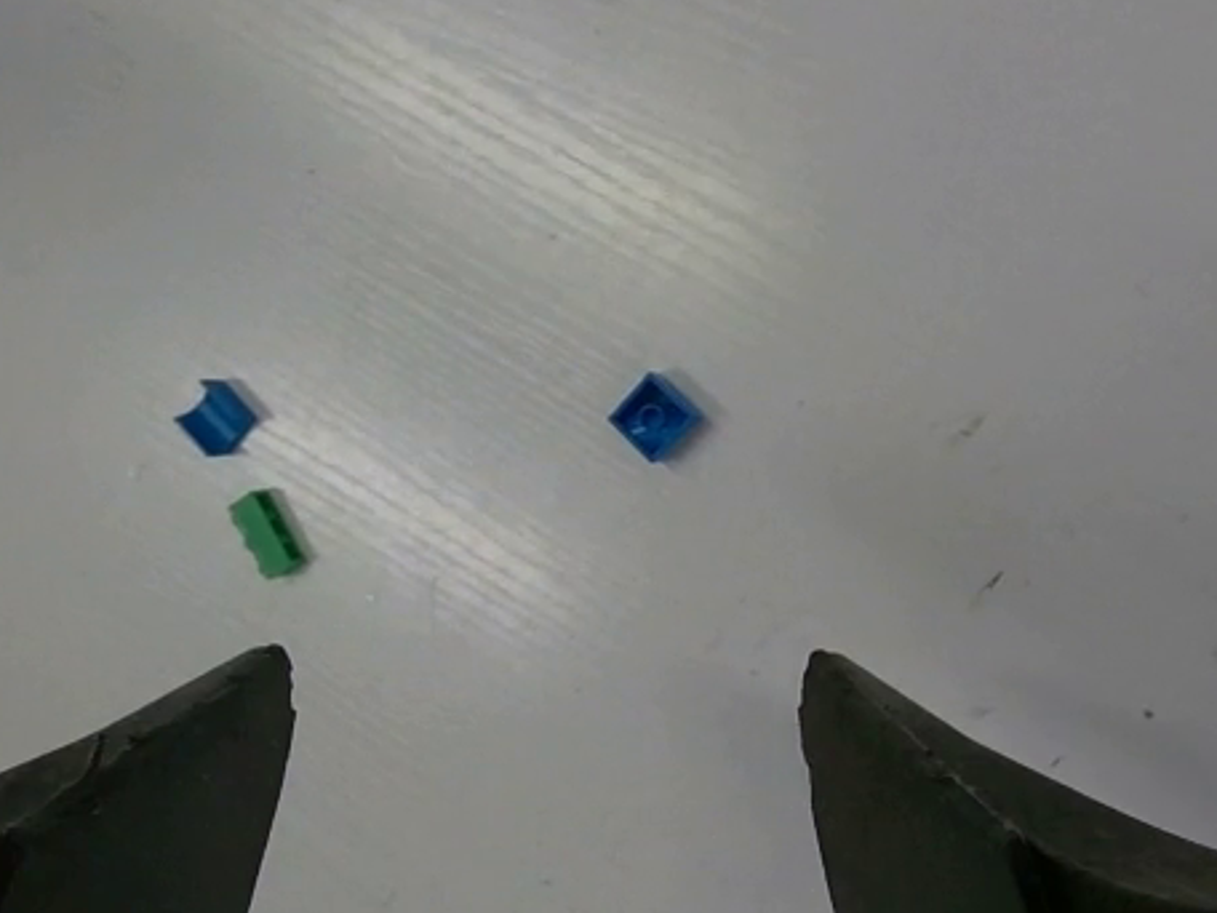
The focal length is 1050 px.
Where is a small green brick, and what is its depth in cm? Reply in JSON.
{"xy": [257, 516], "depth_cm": 29.6}
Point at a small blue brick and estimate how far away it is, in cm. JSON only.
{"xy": [655, 417], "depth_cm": 25.7}
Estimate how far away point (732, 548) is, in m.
0.26
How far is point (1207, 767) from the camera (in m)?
0.23
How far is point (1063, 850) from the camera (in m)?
0.08
